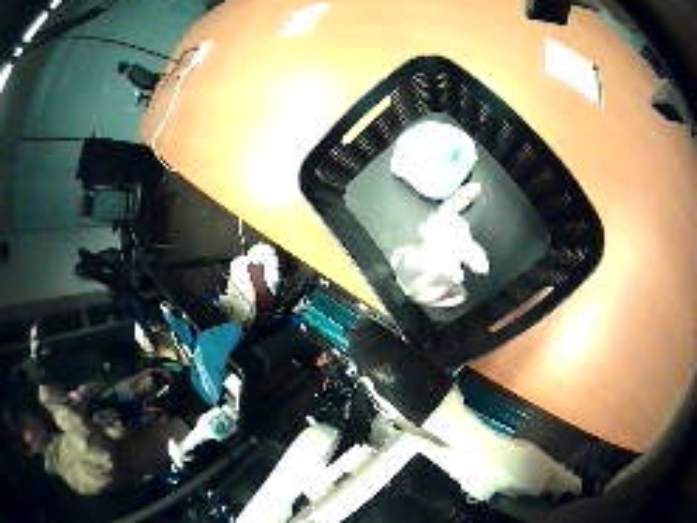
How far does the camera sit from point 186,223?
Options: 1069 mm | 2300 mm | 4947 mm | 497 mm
2300 mm
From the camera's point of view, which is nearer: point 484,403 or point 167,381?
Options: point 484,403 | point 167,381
point 484,403
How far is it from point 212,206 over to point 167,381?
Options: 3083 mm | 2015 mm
2015 mm
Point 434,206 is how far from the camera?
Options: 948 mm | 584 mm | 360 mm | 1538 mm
360 mm
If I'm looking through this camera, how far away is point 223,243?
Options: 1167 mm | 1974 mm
1974 mm
